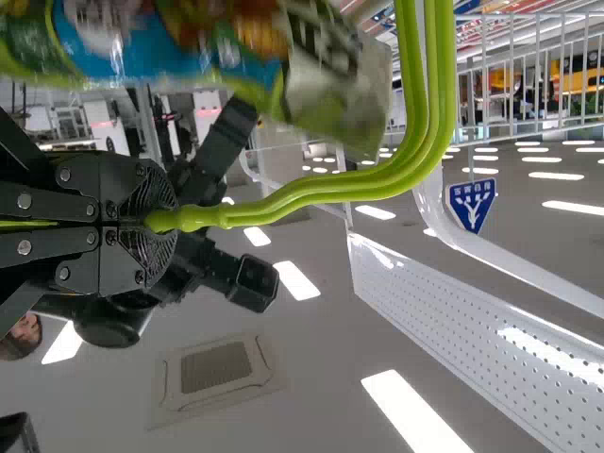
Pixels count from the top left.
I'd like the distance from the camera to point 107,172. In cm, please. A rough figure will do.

15

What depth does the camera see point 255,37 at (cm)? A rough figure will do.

17

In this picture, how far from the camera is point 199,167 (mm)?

320

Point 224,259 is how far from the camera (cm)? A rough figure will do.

33

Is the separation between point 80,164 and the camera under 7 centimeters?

No

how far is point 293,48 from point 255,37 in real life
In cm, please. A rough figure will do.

2

